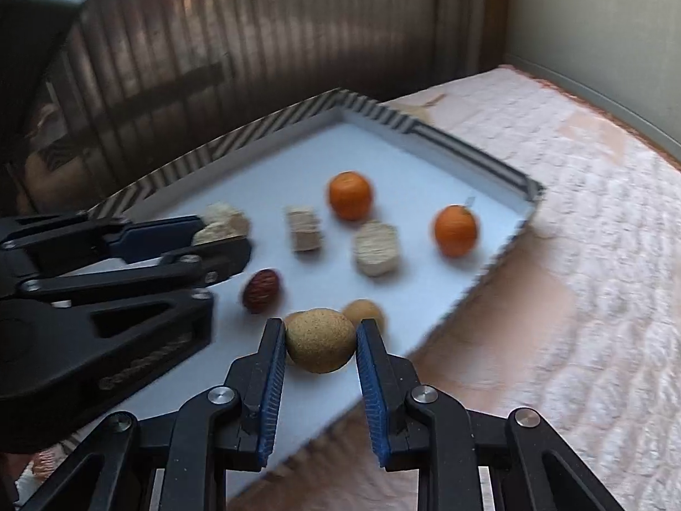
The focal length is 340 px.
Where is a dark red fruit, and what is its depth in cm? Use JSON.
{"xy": [262, 290], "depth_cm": 18.9}
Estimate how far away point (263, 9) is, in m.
0.336
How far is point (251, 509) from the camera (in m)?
0.120
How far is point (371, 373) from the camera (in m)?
0.090
